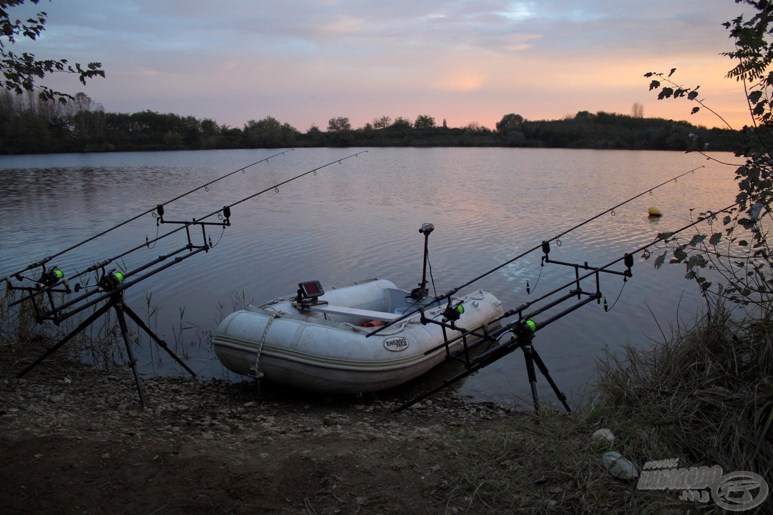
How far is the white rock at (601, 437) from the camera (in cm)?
355.9
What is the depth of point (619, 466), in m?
3.232
